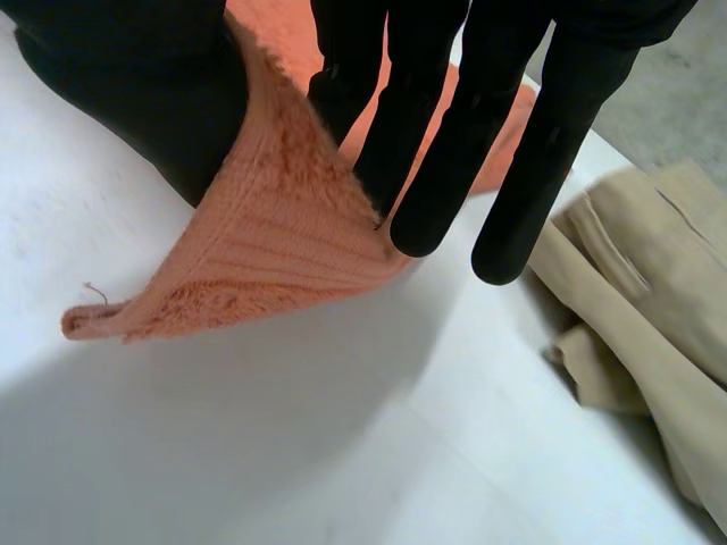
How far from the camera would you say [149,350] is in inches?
5.05

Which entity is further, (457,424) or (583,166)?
(583,166)

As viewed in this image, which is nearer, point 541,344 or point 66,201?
point 66,201

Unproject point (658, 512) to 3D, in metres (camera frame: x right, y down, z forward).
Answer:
(0.128, 0.105, 0.190)

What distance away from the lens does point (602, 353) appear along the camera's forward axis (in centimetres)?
20.5

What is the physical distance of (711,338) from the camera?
184 mm

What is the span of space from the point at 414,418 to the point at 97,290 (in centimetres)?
11.0

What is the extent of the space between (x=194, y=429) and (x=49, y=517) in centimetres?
3.5

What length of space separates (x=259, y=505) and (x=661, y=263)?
191mm

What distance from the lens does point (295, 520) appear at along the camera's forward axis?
0.122 metres

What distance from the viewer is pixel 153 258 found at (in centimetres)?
14.6

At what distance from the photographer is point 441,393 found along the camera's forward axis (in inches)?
6.67

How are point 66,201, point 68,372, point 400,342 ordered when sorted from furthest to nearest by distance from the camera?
point 400,342 → point 66,201 → point 68,372

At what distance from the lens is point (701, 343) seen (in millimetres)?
187

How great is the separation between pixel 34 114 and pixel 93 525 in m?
0.136

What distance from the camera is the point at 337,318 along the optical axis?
0.165 m

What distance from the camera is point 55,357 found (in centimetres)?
11.6

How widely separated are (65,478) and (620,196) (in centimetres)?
23.4

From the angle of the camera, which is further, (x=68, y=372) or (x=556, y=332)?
(x=556, y=332)

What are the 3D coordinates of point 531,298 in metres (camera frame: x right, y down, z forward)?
(0.088, 0.015, 0.228)

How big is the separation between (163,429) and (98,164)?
9.5cm

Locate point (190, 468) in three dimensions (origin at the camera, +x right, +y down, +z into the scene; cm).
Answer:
(-4.5, 5.3, 11.7)

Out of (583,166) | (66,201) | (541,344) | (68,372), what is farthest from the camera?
(583,166)
